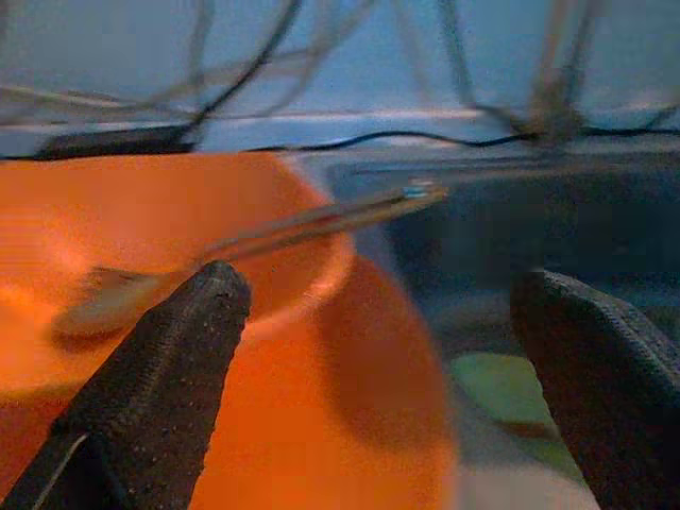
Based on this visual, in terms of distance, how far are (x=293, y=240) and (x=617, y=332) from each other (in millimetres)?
153

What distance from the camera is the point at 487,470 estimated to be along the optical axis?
16.7 centimetres

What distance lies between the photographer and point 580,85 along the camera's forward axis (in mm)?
500

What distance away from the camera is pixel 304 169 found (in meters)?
0.430

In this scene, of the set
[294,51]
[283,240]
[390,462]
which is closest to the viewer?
[390,462]

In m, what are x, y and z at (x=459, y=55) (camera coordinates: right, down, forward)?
(0.122, -0.214, 0.453)

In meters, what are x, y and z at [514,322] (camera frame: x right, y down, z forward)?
(0.040, 0.015, 0.100)

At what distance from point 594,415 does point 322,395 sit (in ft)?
0.432

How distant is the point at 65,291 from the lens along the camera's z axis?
0.216 meters

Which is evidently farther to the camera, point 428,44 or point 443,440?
point 428,44

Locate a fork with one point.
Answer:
(243, 250)

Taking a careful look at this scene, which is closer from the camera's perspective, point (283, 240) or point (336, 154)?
point (283, 240)

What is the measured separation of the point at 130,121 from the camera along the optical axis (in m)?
0.441

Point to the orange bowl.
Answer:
(137, 228)

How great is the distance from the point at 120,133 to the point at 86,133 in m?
0.037

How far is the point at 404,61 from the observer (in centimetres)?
45.4

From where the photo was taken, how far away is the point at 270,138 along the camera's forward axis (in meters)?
0.469

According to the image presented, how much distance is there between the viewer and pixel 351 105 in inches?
18.79

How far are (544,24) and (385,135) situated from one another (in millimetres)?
196
